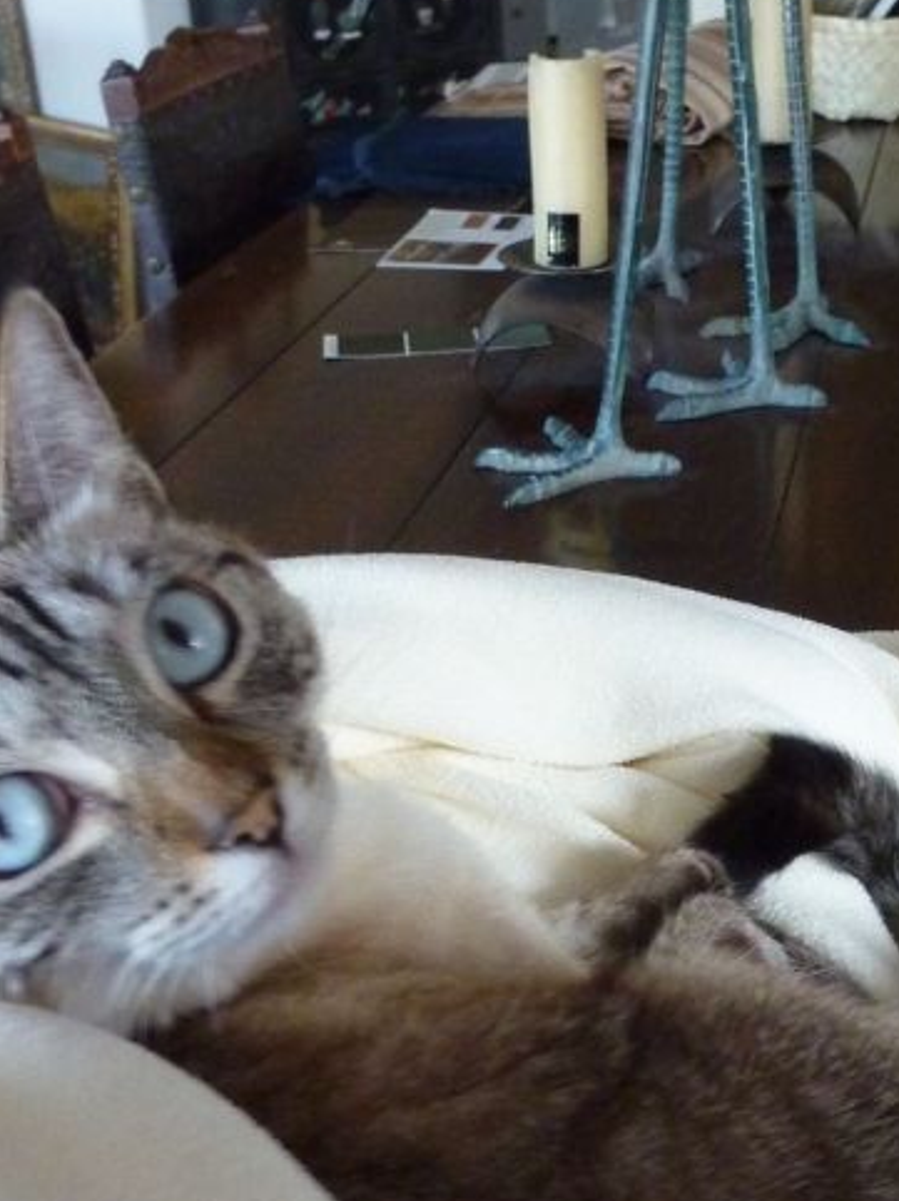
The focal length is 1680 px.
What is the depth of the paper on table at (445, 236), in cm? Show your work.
Edge pixels: (377, 265), (531, 223)
Actual size: about 16.3 cm
Size in the image = sqrt((531 - 377)^2 + (265 - 223)^2) = 160 px
Distance from the camera = focal length * actual size / size in the image = 1680 * 16.3 / 160 = 171.2 cm
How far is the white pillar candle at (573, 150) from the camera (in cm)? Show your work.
Edge pixels: (564, 57), (573, 269)
Actual size: about 18.1 cm
Size in the image = sqrt((573 - 564)^2 + (269 - 57)^2) = 212 px
Distance from the camera = focal length * actual size / size in the image = 1680 * 18.1 / 212 = 143.4 cm
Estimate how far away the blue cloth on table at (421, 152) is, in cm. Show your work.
Edge pixels: (314, 157), (528, 157)
Actual size: about 24.6 cm
Size in the image = 528 - 314 = 214 px
Distance from the camera = focal length * actual size / size in the image = 1680 * 24.6 / 214 = 193.1 cm
